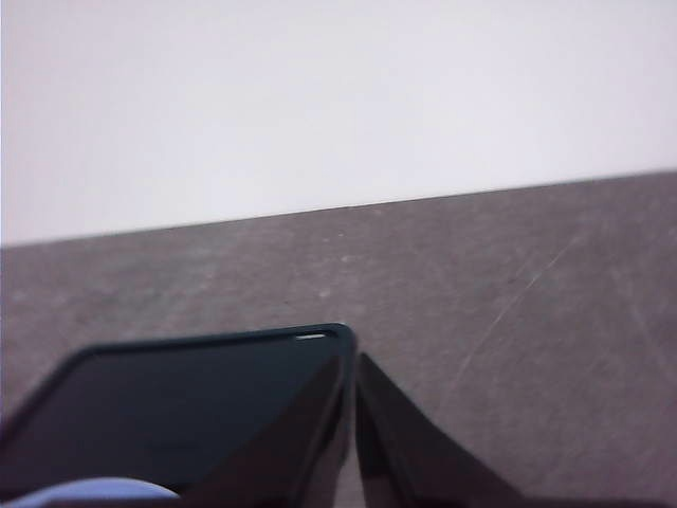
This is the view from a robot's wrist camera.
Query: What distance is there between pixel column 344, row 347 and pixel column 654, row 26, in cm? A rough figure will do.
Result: 60 cm
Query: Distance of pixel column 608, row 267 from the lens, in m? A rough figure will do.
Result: 0.47 m
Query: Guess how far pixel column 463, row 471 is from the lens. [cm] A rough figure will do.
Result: 7 cm
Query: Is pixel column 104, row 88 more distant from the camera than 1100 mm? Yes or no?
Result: No
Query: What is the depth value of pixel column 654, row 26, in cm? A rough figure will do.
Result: 63 cm
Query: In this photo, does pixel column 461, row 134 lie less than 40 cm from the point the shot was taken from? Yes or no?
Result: No
